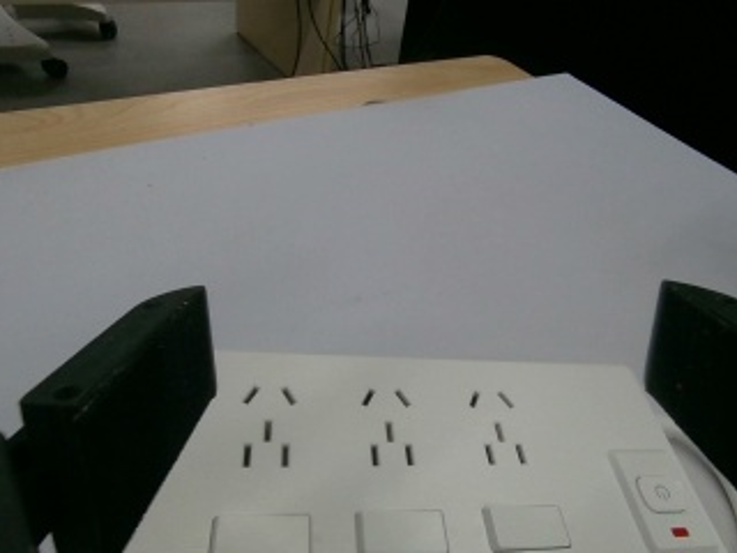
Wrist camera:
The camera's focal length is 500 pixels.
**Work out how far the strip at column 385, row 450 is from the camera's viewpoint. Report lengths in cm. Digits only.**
17.8

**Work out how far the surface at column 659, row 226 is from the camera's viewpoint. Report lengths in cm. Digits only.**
36.9

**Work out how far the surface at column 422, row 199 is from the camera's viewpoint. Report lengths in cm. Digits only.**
33.6

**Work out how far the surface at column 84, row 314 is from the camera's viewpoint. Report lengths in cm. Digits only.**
22.4

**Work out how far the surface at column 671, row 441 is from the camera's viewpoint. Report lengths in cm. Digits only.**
23.1

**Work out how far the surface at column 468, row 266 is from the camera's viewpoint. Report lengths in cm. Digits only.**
29.6

